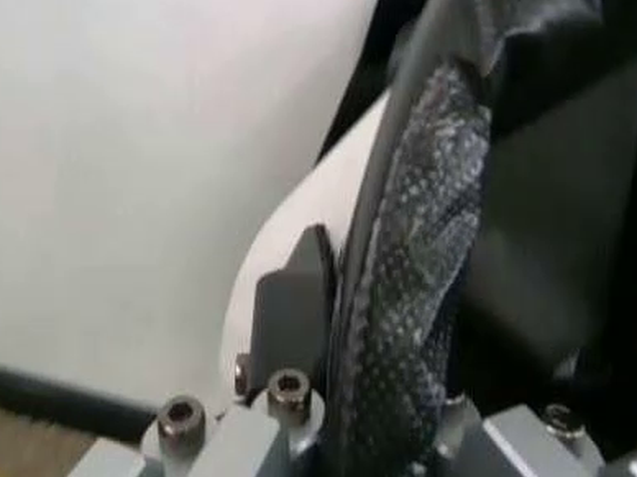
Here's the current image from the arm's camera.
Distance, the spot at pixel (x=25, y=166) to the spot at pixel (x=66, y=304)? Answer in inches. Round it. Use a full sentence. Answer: The distance from the spot at pixel (x=25, y=166) to the spot at pixel (x=66, y=304) is 5 in.
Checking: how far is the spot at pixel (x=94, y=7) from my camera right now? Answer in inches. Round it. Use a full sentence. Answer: Relative to the camera, the spot at pixel (x=94, y=7) sits at a depth of 15 in.
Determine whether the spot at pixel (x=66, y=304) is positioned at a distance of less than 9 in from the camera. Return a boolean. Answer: False
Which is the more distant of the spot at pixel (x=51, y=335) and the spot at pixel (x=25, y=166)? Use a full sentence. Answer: From the camera's viewpoint, the farther of the spot at pixel (x=51, y=335) and the spot at pixel (x=25, y=166) is the spot at pixel (x=51, y=335).
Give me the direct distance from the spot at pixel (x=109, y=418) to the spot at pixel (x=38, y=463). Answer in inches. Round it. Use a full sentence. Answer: From the spot at pixel (x=109, y=418) to the spot at pixel (x=38, y=463) it is 3 in.
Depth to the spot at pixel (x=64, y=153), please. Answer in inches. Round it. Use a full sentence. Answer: The spot at pixel (x=64, y=153) lies at roughly 16 in from the camera.
